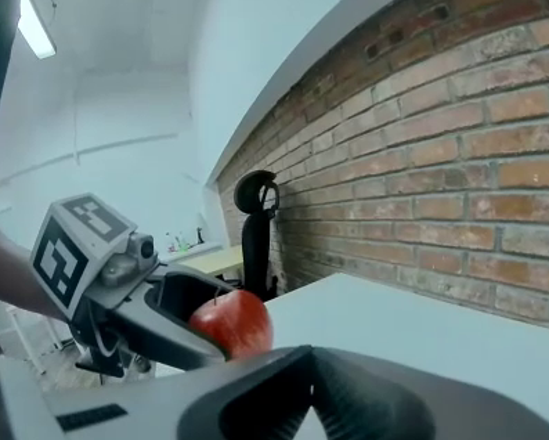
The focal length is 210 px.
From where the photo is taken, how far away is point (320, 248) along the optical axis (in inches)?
29.99

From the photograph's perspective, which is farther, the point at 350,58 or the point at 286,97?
the point at 286,97

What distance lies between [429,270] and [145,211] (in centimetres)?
240.1

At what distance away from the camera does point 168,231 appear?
2.158 meters

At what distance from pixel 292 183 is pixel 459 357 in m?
0.790

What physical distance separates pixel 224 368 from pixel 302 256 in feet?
2.749

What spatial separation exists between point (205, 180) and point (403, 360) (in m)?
2.119

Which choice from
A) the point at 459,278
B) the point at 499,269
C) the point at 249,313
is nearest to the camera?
the point at 249,313

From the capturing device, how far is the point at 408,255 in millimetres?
418

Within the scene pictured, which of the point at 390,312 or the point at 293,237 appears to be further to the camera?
the point at 293,237

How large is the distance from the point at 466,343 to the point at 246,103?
979 mm

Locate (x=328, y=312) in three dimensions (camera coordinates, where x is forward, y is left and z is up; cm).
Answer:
(45.3, -12.2, -21.9)

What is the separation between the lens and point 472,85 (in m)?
0.233

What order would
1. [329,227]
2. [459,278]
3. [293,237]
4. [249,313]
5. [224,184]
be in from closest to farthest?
1. [249,313]
2. [459,278]
3. [329,227]
4. [293,237]
5. [224,184]

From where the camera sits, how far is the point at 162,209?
215.9 cm

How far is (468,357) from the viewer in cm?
18.6

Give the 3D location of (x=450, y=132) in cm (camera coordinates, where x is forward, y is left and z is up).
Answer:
(29.3, -31.4, 17.9)

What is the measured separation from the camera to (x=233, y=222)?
2.020 meters

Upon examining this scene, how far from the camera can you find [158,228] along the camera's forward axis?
2128 millimetres

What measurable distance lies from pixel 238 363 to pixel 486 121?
46.1 centimetres

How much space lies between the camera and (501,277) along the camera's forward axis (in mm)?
225

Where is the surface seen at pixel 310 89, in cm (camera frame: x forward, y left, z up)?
(64.8, -10.2, 44.0)

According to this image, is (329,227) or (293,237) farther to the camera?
(293,237)
